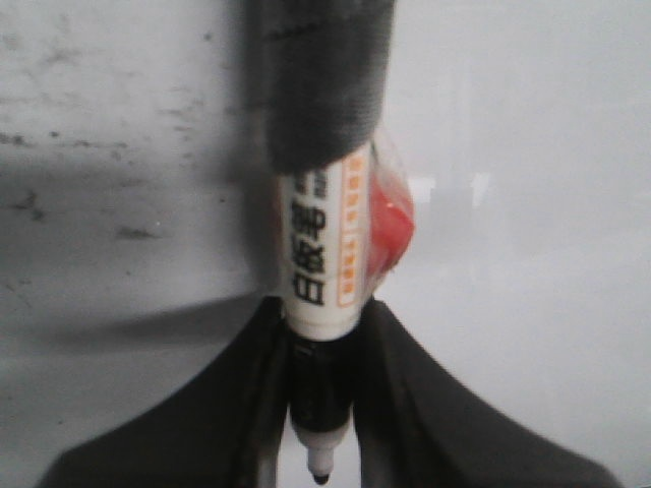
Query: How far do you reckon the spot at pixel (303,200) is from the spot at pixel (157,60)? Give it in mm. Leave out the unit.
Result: 36
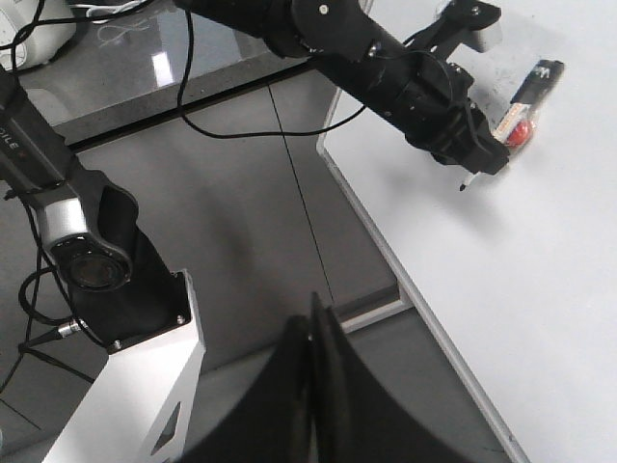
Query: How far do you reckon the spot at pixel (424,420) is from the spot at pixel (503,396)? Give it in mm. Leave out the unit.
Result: 696
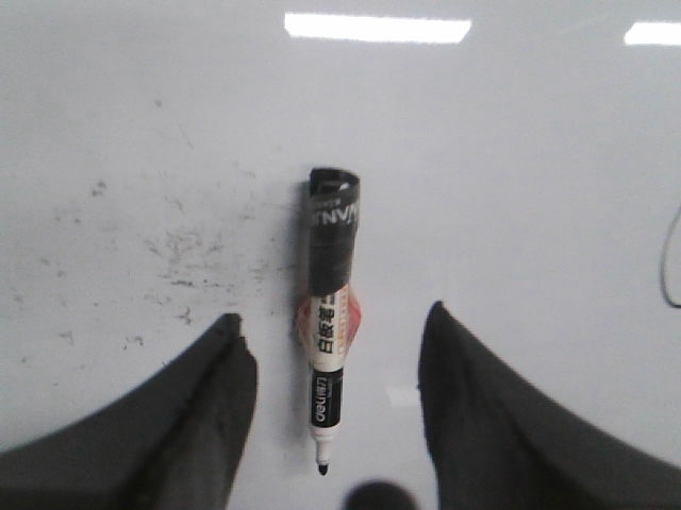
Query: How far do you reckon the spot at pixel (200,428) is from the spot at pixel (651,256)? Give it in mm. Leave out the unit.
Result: 259
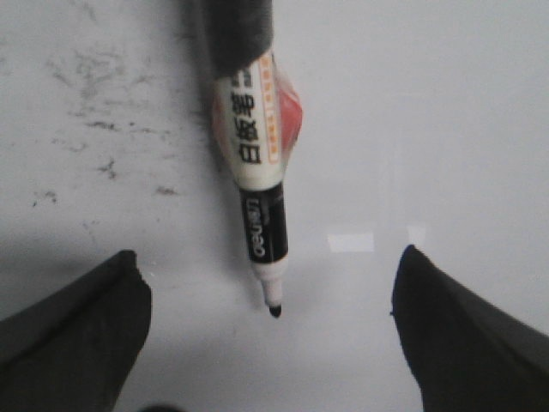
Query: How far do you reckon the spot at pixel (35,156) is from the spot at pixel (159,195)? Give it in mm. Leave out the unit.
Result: 42
